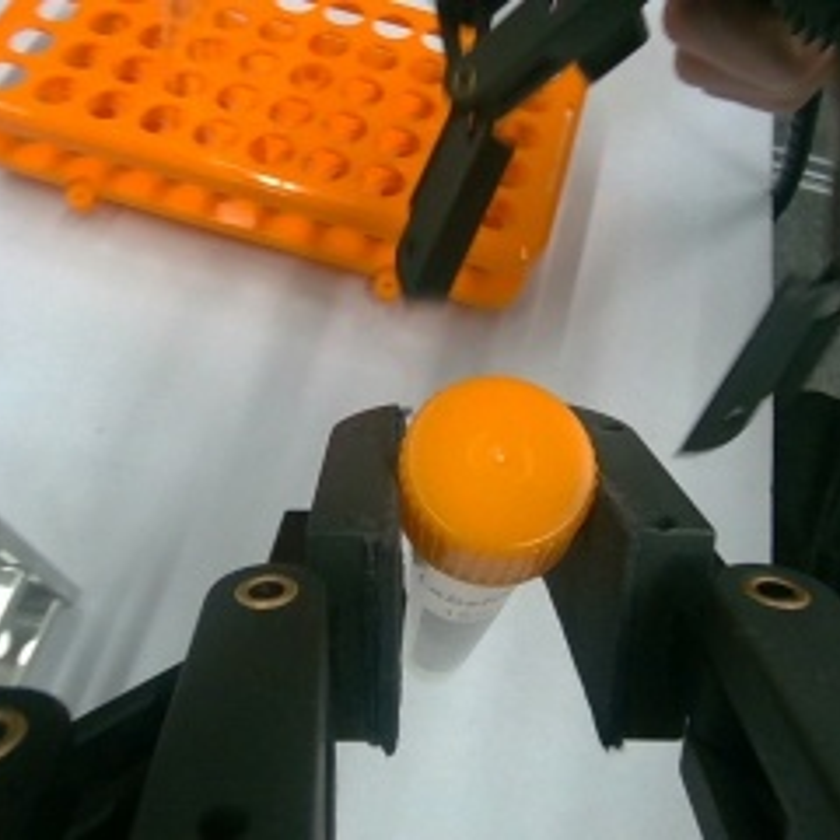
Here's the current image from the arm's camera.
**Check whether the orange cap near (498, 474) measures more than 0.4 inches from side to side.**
Yes

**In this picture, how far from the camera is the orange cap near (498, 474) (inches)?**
3.5

